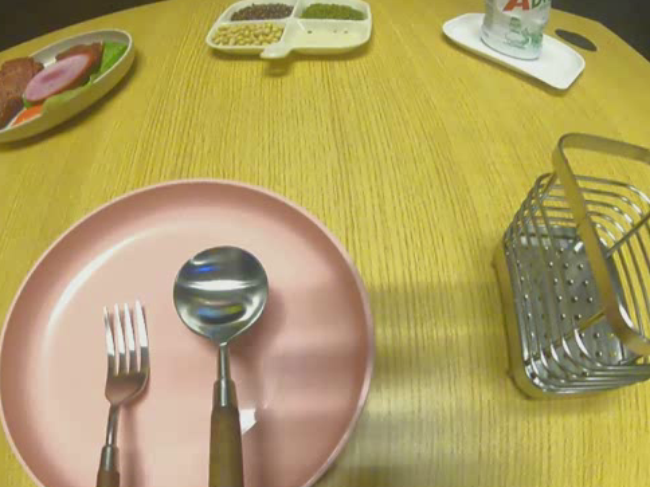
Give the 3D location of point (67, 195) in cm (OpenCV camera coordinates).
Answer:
(-18.8, -5.1, 28.5)

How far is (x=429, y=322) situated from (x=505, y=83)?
266mm

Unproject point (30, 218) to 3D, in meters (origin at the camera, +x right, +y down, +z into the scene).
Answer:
(-0.220, -0.034, 0.277)

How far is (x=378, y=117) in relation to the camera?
30.8 centimetres

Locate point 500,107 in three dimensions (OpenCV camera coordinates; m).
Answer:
(0.147, -0.133, 0.318)

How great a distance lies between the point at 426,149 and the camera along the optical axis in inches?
11.45

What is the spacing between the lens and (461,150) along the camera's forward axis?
0.291 m

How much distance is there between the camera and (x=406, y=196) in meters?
0.270

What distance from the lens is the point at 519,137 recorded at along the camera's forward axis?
30.0cm

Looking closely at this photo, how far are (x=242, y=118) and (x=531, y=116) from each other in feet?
0.761

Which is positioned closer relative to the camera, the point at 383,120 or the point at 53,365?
the point at 53,365

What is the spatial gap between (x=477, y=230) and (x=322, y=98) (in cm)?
16.2

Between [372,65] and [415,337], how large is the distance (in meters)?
0.265

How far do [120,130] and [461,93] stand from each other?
0.278m

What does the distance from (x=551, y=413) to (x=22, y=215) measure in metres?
0.395

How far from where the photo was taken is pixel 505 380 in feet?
0.688

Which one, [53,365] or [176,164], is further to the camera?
[176,164]

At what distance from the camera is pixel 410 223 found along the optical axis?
0.260 m

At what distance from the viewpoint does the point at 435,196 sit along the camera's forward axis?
270 mm

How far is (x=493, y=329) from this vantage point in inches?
8.85
